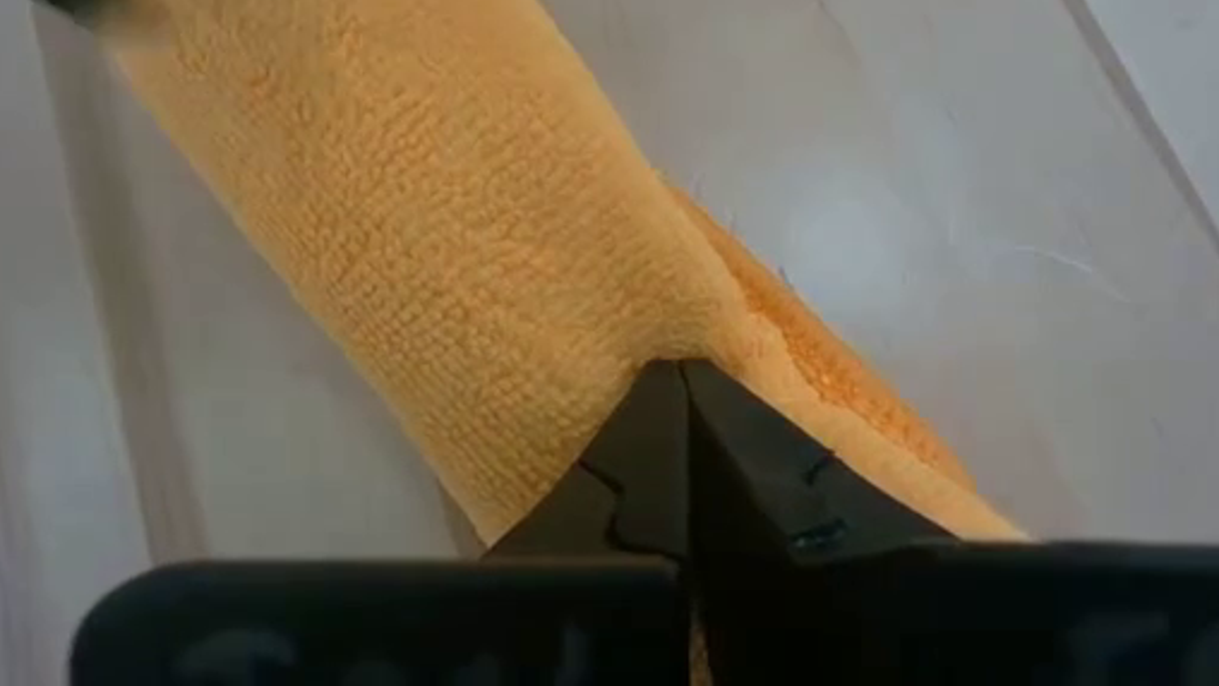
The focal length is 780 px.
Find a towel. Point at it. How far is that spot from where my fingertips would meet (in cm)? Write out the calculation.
Where the fingertips would meet: at (671, 390), depth ≈ 10.9 cm
Towel: at (361, 77), depth ≈ 10.5 cm
Ahead = object depth − fingertip depth = 10.5 − 10.9 = -0.4 cm
Right of the fingertips ≈ -4.2 cm
Down from the fingertips ≈ -4.3 cm
Straight-line distance = √(ahead² + right² + down²) = √((-0.4)² + (-4.2)² + (-4.3)²) = 6.0 cm
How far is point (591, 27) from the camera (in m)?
0.134
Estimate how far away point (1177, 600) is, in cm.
3.5
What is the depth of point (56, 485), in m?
0.117
